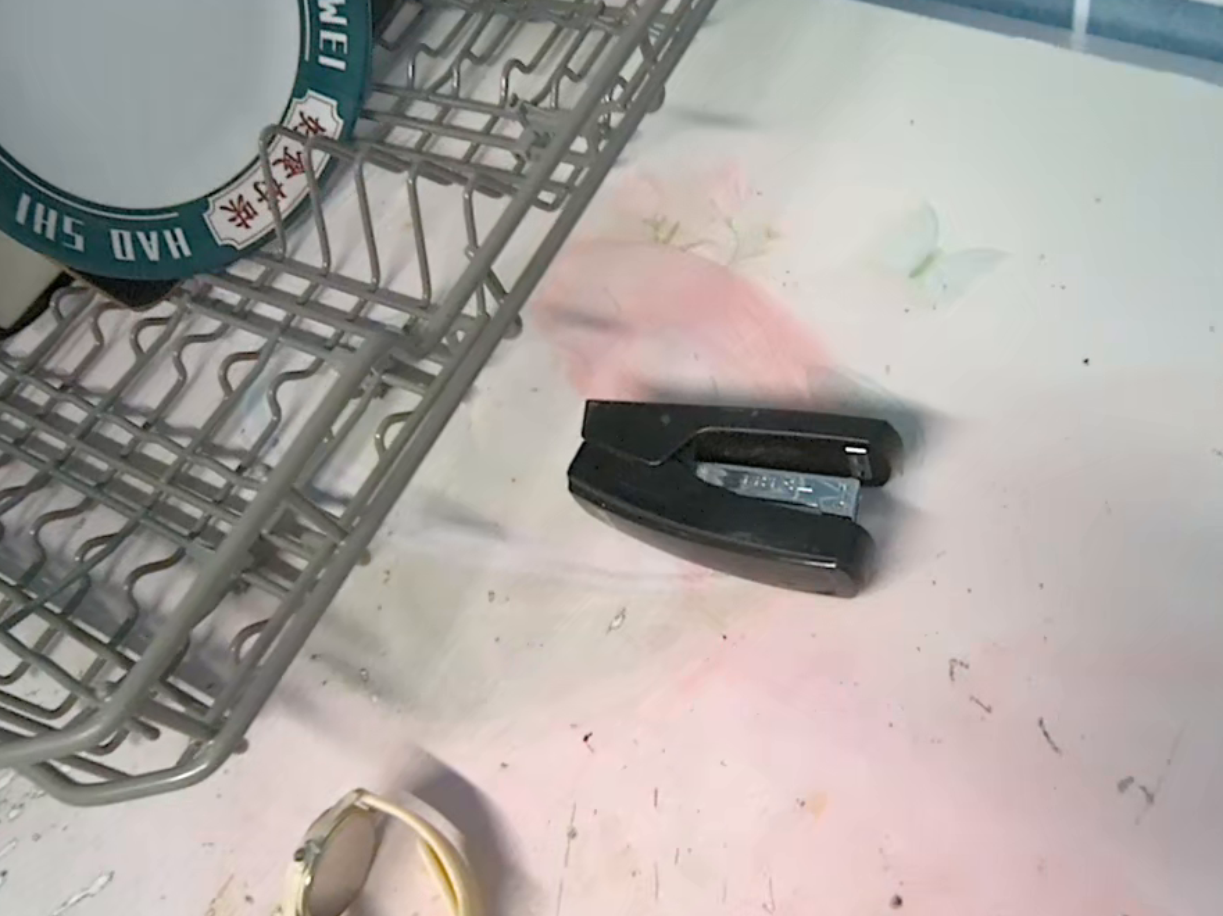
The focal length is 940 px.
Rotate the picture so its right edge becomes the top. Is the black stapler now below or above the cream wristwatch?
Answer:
Above.
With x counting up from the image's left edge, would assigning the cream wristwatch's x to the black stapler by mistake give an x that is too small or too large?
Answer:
Too small.
